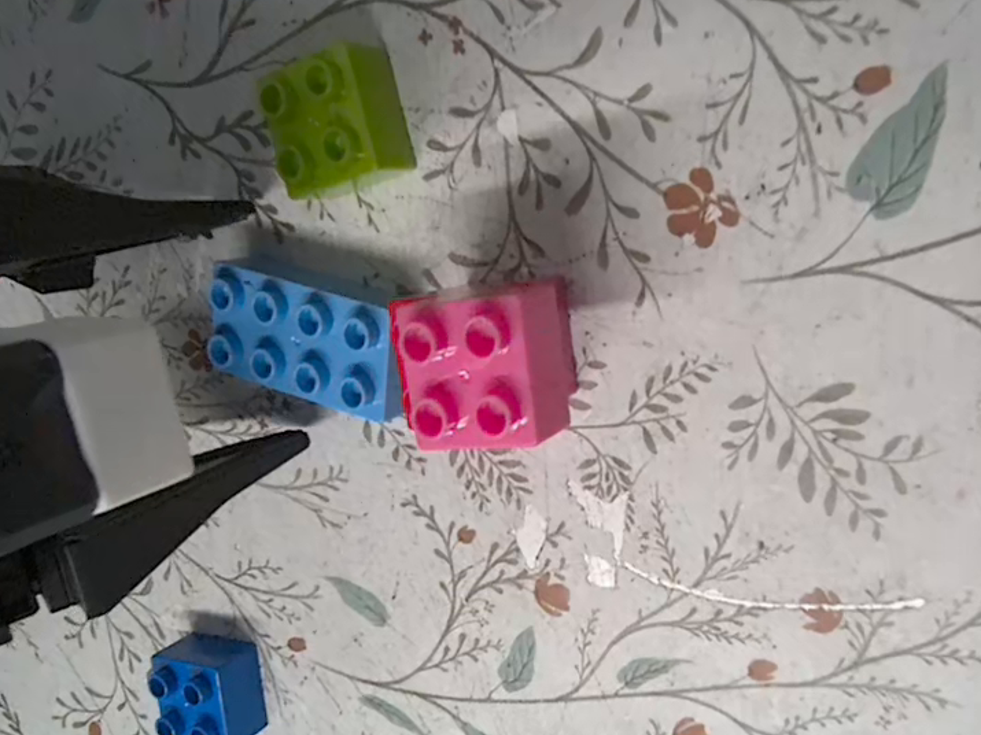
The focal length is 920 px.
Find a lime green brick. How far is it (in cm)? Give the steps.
Position in the image: (332, 107)
Opposite edges: (272, 136), (398, 101)
Apparent size = sqrt((398 - 272)^2 + (136 - 101)^2) = 131 px
True size ≈ 3.6 cm
Depth = focal length * true size / apparent size = 920 * 3.6 / 131 = 25.3 cm
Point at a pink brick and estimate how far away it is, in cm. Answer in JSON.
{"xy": [489, 353], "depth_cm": 20.6}
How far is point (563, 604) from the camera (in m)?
0.281
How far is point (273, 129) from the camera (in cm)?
25.6
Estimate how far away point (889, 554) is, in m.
0.239
